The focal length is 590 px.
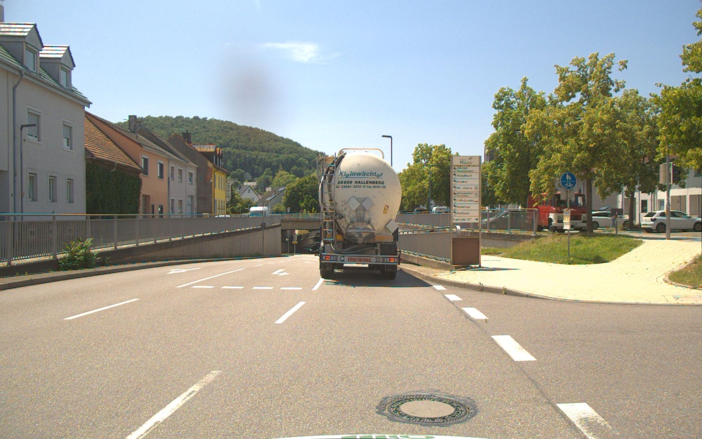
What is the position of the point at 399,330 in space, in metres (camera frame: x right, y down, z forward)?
(0.60, 1.55, 8.37)

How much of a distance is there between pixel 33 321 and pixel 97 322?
1.04m

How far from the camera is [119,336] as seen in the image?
26.0ft

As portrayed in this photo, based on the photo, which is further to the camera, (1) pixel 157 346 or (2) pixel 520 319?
(2) pixel 520 319

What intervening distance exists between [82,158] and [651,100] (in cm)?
3006

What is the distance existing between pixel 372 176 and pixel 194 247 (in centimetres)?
2087

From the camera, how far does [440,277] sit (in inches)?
723

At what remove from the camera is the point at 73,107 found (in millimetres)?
33350

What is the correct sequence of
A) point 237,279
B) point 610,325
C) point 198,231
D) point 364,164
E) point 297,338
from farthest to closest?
point 198,231 → point 237,279 → point 364,164 → point 610,325 → point 297,338

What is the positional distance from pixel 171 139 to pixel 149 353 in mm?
75497

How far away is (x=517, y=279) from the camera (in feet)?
52.1

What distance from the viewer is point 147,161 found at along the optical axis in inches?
1924

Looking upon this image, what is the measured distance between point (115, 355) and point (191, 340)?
1.12 meters

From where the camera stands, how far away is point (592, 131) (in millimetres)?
28146

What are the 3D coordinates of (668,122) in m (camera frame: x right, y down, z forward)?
(8.80, -2.51, 16.67)

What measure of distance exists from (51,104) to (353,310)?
26405 millimetres

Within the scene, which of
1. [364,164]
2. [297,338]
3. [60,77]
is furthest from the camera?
[60,77]

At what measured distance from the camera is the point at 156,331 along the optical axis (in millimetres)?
8240

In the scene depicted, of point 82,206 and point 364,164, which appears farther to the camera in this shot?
point 82,206

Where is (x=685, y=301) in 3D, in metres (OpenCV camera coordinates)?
(6.18, 1.53, 11.10)

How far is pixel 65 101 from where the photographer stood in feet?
106

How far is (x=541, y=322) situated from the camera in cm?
889

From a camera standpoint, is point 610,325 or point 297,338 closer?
point 297,338
